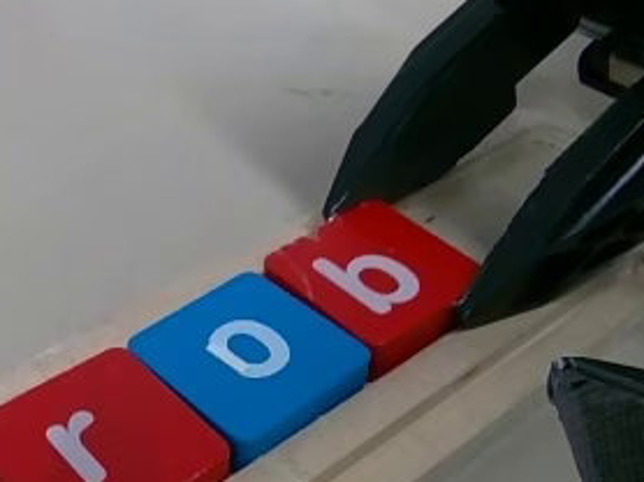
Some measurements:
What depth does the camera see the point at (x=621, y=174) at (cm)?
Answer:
roughly 17.0 cm
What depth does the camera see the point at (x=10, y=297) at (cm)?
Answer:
roughly 17.5 cm
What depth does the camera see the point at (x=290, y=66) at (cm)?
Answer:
roughly 26.4 cm
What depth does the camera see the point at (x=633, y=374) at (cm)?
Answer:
roughly 9.8 cm
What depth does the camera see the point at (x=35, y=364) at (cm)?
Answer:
roughly 15.8 cm
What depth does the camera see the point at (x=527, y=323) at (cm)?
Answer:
roughly 18.2 cm
